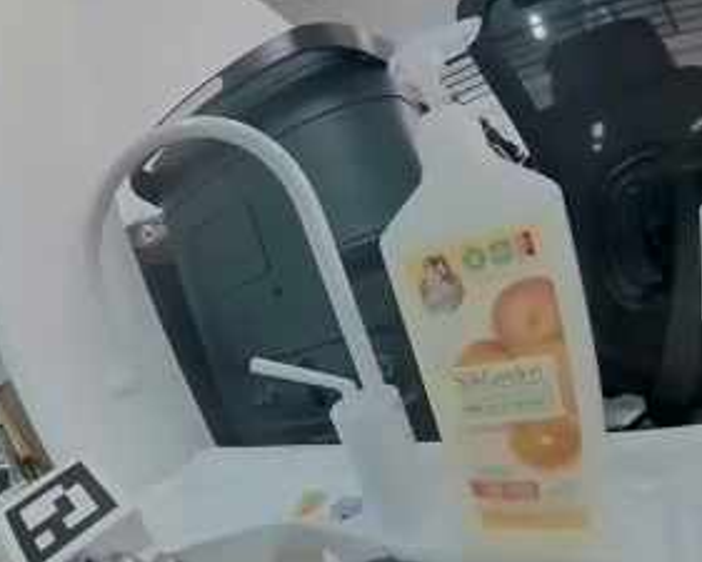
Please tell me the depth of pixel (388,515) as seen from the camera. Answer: Approximately 254 millimeters.
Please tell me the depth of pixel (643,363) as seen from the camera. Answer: Approximately 452 millimeters.
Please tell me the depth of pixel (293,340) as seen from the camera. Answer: Approximately 592 millimeters.
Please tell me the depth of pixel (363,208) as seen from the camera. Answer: Approximately 533 millimeters.
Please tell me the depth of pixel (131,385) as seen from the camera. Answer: Approximately 293 millimeters.
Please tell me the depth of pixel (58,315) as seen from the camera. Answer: Approximately 517 millimeters.
